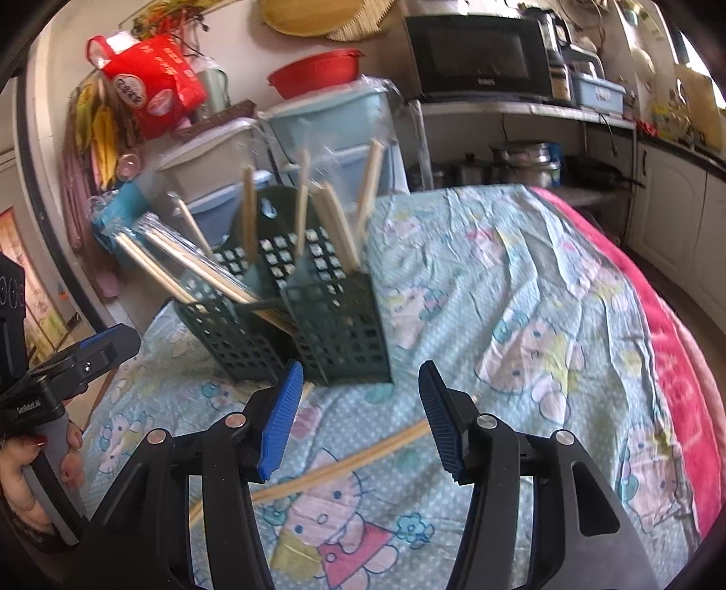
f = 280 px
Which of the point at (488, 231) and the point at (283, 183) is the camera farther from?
the point at (283, 183)
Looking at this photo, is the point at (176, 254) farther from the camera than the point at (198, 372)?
no
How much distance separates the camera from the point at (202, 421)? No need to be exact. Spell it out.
twenty-three centimetres
